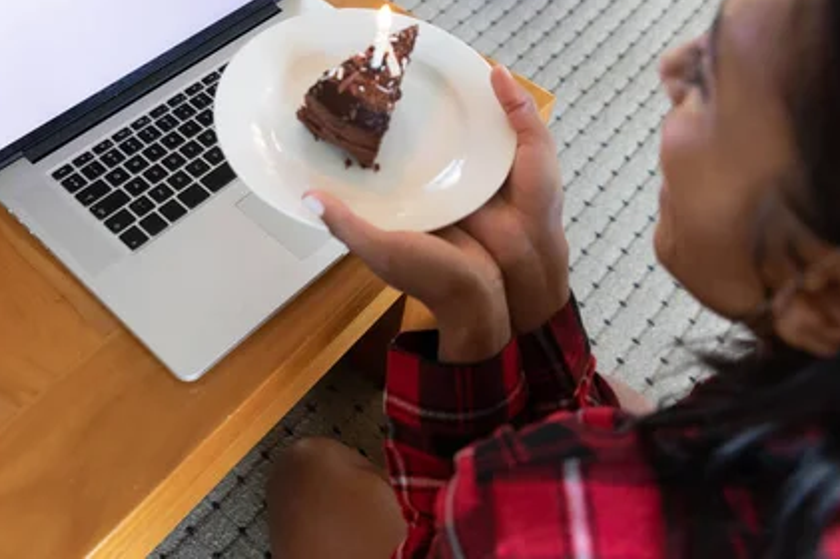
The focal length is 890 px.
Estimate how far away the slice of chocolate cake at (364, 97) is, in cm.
77.1
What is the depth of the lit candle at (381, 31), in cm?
82.4
